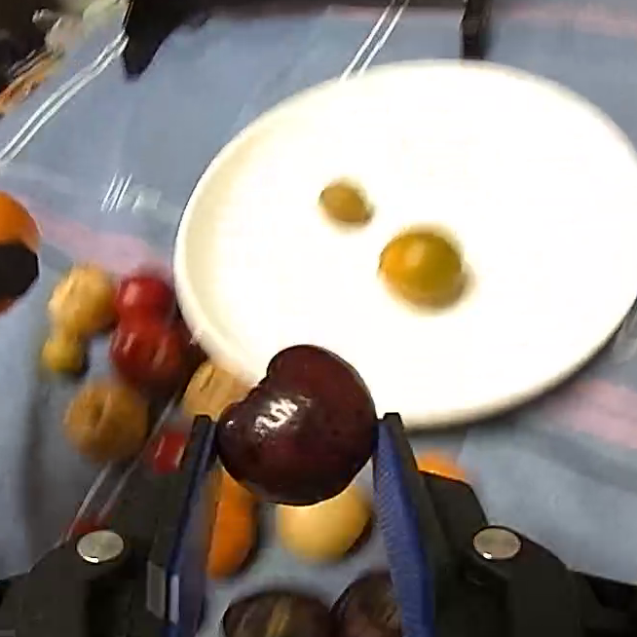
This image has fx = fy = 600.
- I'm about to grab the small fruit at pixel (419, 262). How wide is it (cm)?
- about 4.2 cm
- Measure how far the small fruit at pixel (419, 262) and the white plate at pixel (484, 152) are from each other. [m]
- about 0.121 m
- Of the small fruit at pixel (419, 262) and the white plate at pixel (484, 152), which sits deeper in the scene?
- the white plate
